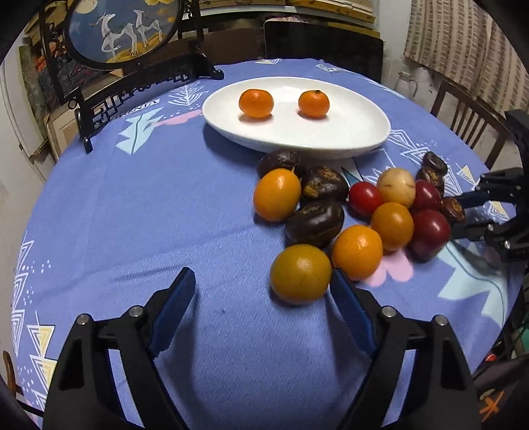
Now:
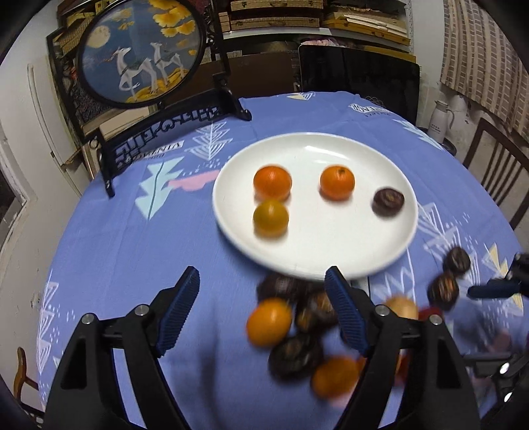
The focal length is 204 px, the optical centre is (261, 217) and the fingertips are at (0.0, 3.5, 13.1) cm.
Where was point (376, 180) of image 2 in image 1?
[348, 107]
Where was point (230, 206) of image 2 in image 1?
[218, 121]
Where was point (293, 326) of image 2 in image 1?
[300, 202]
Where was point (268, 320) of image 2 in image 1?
[276, 186]
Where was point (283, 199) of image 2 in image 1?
[266, 115]
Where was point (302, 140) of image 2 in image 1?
[277, 81]
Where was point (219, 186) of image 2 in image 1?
[206, 108]
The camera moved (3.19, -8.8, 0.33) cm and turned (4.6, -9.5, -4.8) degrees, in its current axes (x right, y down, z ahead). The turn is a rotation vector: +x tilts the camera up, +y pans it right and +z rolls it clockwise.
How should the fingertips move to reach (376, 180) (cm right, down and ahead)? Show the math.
Match in image 1: (348, 107)
Lens distortion: too large to triangulate
Estimated depth ≈ 25.9 cm
Right of the camera ≈ 16.6 cm
Down from the camera ≈ -5.3 cm
From the fingertips = (right, down, depth) − fingertips = (16.6, -5.3, 25.9) − (0.0, 3.5, 13.1) = (16.6, -8.8, 12.8) cm
Would the fingertips close on that exact spot? no
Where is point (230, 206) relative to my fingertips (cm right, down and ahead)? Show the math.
Match in image 1: (218, 121)
Lens distortion: too large to triangulate
Estimated depth ≈ 23.8 cm
Right of the camera = (x − centre x) × depth / focal length = (230 − 261) × 23.8 / 204 = -3.6 cm
Down from the camera = (y − centre y) × depth / focal length = (206 − 217) × 23.8 / 204 = -1.3 cm
From the fingertips = (right, down, depth) − fingertips = (-3.6, -1.3, 23.8) − (0.0, 3.5, 13.1) = (-3.6, -4.8, 10.7) cm
Would the fingertips close on that exact spot? no
